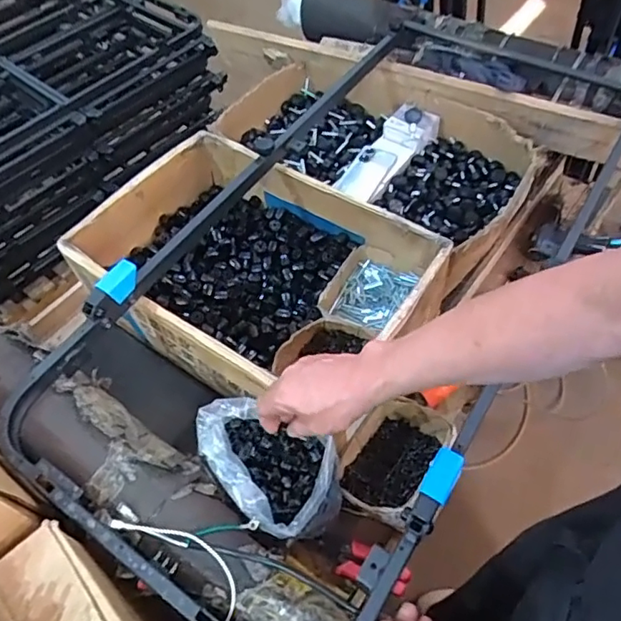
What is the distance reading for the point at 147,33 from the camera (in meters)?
2.138

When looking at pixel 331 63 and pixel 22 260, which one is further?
pixel 22 260

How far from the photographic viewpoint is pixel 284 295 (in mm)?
947

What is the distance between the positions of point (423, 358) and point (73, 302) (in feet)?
2.475

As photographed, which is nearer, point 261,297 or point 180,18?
point 261,297

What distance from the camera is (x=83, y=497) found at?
24.74 inches

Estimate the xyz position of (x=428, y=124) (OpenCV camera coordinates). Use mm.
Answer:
(232, -367, 1093)

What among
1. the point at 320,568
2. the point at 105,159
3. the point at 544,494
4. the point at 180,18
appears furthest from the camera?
the point at 180,18

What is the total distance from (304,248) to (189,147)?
0.937 feet

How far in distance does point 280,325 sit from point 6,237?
1300 mm

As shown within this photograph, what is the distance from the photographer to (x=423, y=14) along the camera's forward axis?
1.164m

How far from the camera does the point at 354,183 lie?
3.645 ft

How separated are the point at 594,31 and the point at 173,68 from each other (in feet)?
5.072

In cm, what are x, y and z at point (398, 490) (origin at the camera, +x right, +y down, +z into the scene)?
(12.2, 24.9, 79.3)

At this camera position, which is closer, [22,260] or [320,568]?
[320,568]

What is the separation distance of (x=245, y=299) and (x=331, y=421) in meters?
0.416

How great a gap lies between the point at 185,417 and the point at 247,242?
1.123ft

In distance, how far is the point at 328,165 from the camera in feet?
3.792

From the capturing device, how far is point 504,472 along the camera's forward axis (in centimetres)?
140.5

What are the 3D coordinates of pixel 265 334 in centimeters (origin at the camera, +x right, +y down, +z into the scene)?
(-7.1, 3.7, 89.3)

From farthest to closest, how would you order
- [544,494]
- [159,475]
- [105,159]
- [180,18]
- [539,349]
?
[180,18] > [105,159] > [544,494] > [159,475] > [539,349]

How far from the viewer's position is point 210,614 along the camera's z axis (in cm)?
55.8

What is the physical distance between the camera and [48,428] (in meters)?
0.700
